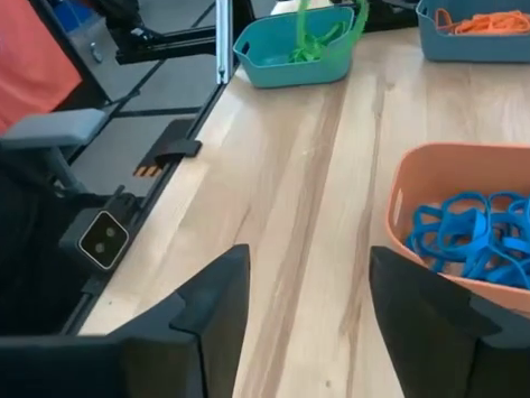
Would rotating the camera to the right push the small blue basket at <528, 48> further from the centre of view? Answer: no
If the small blue basket at <528, 48> were slid straight up to the top edge of the photo, would it still be in the right half? Answer: yes
